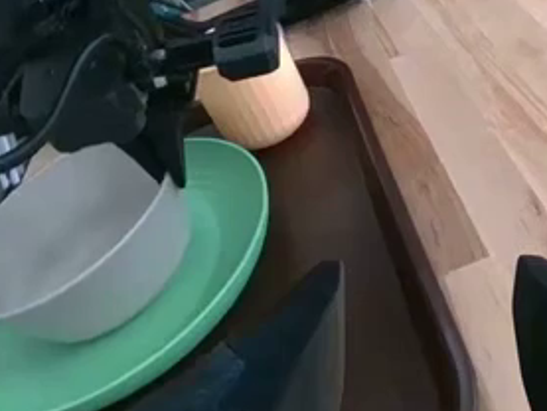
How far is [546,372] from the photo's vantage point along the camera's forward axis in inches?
3.29

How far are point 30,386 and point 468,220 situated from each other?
293mm

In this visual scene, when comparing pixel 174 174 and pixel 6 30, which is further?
pixel 174 174

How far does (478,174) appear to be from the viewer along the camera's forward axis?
42.2 cm

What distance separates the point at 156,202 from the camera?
0.410 metres

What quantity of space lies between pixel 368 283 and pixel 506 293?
8.5 centimetres

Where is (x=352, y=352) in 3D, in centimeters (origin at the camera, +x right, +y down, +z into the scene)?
(4.5, 8.2, 36.0)

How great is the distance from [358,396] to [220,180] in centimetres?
22.5

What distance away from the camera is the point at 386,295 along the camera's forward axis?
378 millimetres

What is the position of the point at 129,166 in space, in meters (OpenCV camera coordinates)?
(-0.105, -0.029, 0.496)

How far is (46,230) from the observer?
0.522 metres

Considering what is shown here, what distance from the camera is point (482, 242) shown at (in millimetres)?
377

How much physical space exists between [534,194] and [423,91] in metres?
0.169

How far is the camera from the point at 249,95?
513 millimetres

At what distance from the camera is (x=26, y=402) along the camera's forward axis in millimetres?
412

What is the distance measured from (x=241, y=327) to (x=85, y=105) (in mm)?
173

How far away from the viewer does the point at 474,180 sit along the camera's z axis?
0.419 metres

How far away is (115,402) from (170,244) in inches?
4.10

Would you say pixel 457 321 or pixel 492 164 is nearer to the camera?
pixel 457 321

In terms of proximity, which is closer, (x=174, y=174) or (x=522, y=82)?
(x=174, y=174)

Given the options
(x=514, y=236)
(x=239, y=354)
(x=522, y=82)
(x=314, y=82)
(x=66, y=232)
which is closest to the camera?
(x=239, y=354)

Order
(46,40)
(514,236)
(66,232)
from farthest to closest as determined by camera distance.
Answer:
(66,232) → (514,236) → (46,40)

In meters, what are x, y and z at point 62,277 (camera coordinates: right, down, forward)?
(-0.156, 0.053, 0.510)
